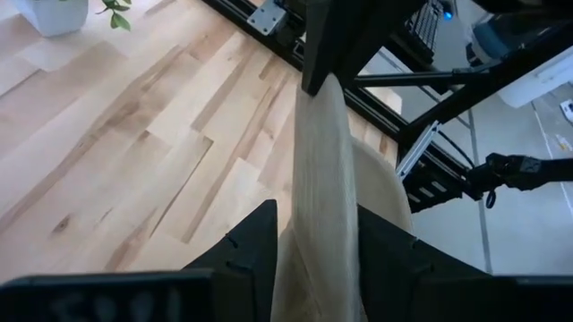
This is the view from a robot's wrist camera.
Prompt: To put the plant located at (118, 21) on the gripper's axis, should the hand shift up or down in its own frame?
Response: Up

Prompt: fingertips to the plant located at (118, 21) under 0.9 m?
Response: Yep

